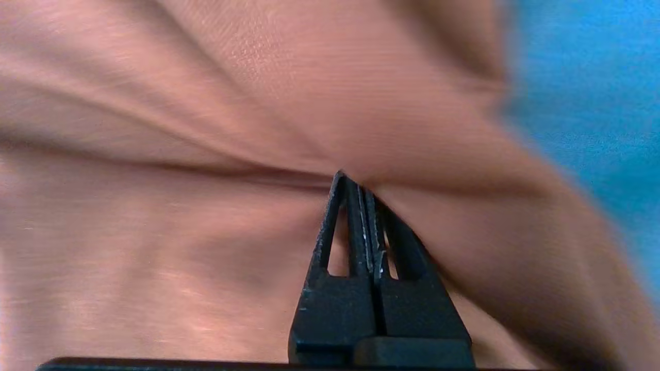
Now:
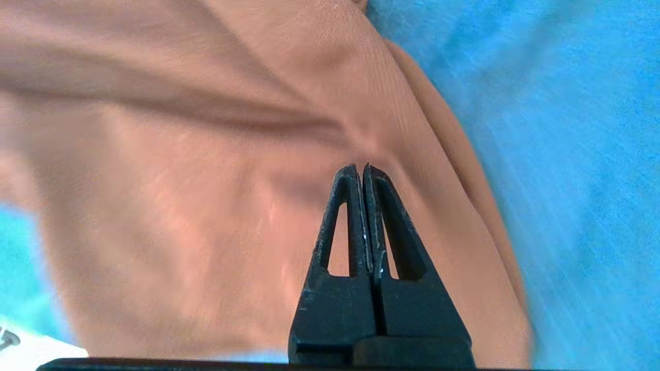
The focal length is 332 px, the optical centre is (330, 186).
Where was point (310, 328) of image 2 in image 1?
on the gripper
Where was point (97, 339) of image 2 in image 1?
out of view
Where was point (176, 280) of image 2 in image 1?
out of view
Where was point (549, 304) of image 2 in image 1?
out of view
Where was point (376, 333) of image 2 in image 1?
on the gripper
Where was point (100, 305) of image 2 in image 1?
out of view
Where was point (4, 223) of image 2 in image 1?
out of view
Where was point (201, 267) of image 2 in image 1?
out of view
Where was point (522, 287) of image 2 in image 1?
out of view
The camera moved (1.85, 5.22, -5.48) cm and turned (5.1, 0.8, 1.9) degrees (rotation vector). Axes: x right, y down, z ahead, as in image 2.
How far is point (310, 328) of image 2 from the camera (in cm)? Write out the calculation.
In image 1: it moves with the camera, so can't triangulate
Estimated depth ≈ 7.4 cm
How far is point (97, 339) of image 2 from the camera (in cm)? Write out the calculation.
In image 1: out of view, so can't triangulate
Estimated depth ≈ 18.2 cm
